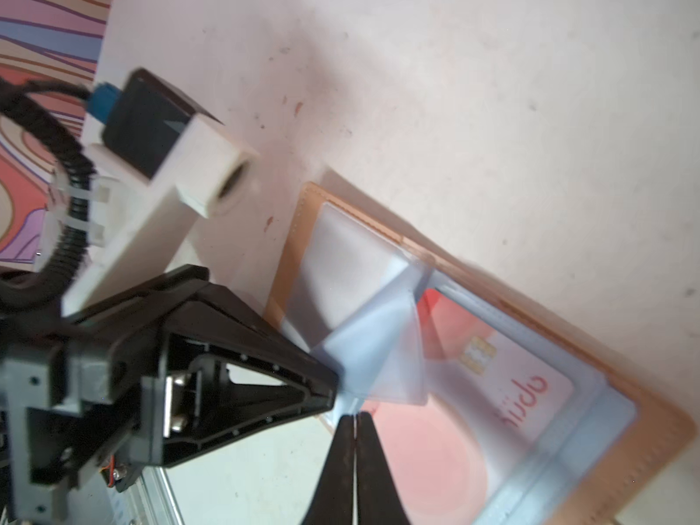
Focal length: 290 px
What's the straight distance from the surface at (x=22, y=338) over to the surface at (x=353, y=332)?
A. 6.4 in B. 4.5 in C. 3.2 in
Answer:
B.
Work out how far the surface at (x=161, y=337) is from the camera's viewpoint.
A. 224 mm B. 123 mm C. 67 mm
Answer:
B.
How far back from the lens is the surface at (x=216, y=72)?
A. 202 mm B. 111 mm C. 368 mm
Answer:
A.
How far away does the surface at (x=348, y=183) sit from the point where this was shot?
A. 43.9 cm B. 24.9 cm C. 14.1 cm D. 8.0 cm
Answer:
C.
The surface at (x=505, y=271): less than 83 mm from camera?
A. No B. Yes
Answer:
A.
